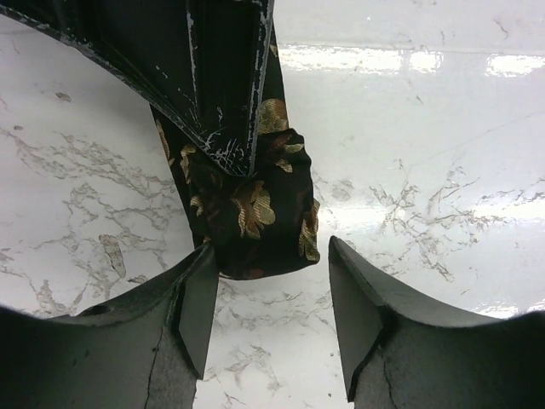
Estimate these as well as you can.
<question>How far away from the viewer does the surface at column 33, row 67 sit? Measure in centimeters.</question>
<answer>16</answer>
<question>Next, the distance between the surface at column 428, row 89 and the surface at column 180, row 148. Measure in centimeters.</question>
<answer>14</answer>
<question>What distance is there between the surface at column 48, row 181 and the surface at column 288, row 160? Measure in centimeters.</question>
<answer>13</answer>
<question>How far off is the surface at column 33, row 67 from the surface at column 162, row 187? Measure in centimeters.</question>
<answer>8</answer>
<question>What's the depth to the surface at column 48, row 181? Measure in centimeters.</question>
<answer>17</answer>
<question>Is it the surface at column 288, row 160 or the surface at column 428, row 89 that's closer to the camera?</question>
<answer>surface at column 288, row 160</answer>
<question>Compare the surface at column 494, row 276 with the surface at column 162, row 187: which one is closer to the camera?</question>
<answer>surface at column 162, row 187</answer>
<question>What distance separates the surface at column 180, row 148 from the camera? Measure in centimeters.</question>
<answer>17</answer>
